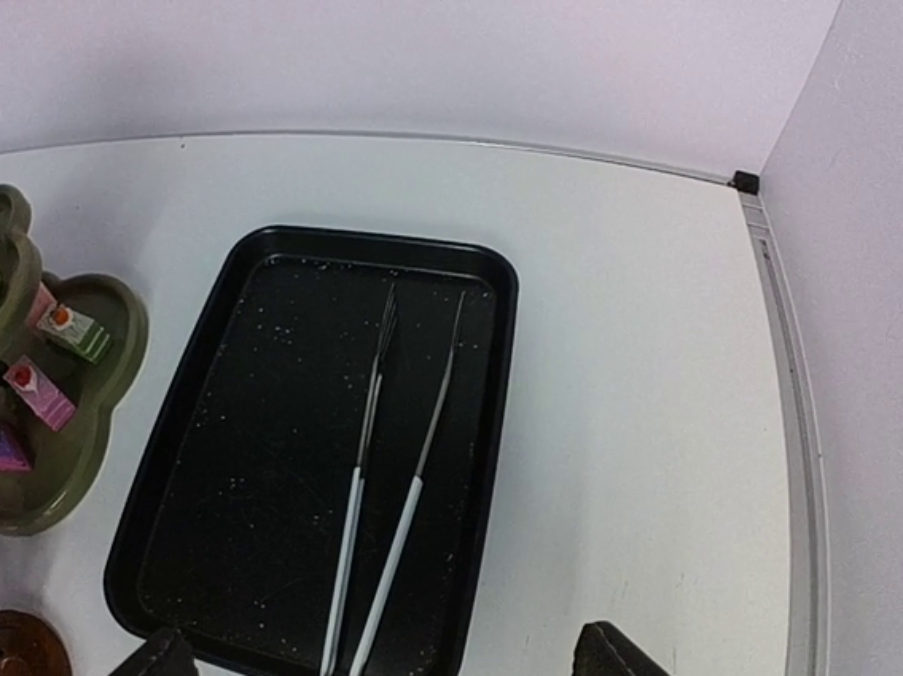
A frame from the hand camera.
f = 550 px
gripper right or left of the glossy olive scalloped stand at (15,501)?
[1] left
[2] right
2
If the robot moves its gripper to the left, does the gripper head away from the black tray at (225,552)?
[1] No
[2] Yes
1
